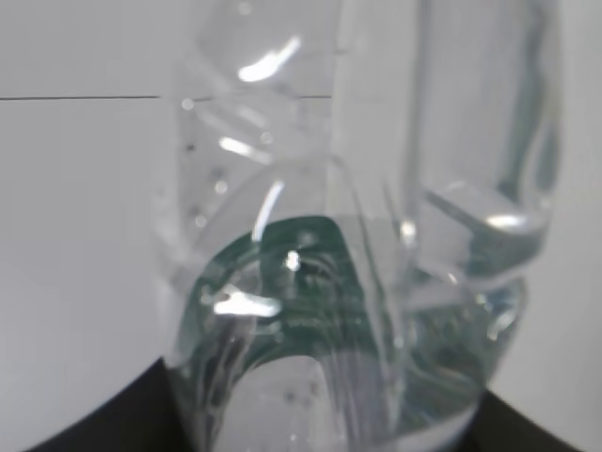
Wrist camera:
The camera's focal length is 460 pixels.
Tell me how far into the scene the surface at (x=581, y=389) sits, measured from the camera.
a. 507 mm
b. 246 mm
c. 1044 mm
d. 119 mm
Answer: b
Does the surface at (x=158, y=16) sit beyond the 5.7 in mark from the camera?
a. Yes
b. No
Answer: a
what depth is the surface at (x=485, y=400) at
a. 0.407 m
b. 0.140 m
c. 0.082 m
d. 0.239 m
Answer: c
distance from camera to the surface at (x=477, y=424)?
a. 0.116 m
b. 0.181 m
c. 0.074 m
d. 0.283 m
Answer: c
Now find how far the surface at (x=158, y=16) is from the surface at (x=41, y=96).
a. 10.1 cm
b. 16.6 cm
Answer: a
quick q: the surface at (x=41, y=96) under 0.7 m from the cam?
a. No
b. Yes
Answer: b
